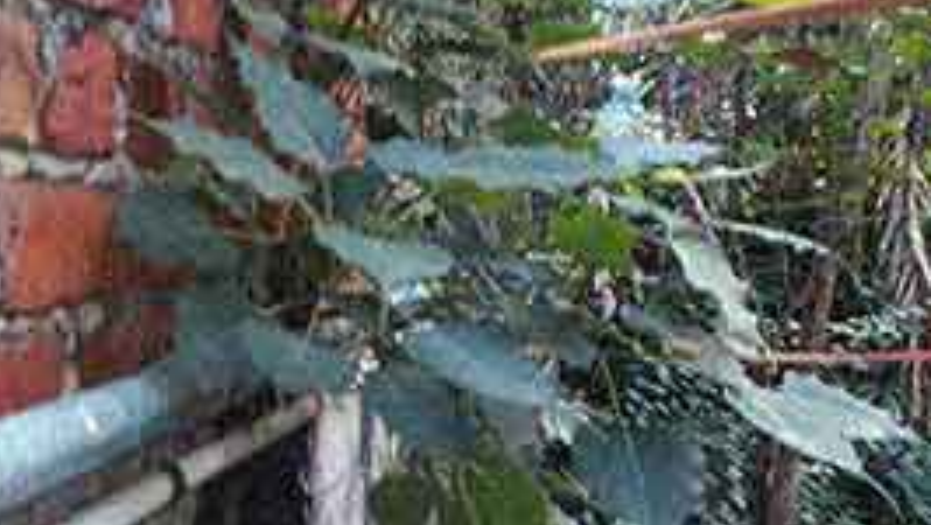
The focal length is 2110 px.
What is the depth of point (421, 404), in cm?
126.6
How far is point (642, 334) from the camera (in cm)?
145.9
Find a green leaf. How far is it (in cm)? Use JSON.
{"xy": [813, 418], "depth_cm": 133.9}
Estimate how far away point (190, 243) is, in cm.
122.5
